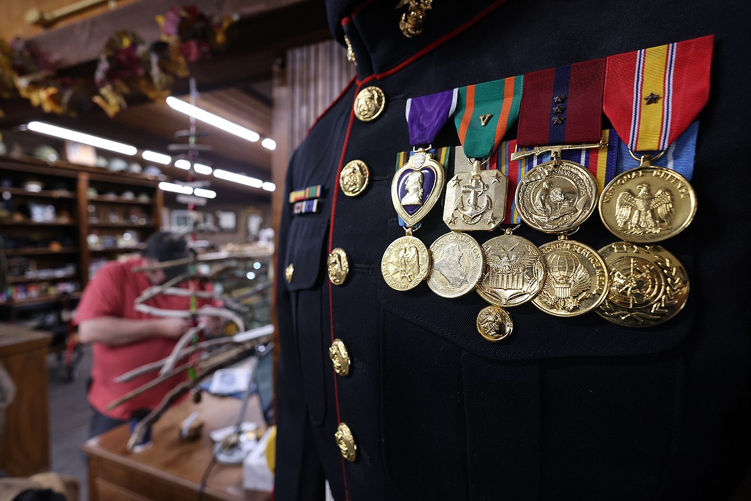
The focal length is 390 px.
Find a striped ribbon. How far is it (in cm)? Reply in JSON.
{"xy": [658, 91], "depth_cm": 12.9}
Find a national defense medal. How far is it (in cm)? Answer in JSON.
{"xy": [647, 203], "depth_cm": 12.7}
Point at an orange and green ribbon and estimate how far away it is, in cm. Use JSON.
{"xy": [486, 114], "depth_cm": 15.6}
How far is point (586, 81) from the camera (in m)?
0.14
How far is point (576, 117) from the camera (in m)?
0.14
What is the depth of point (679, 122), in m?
0.12
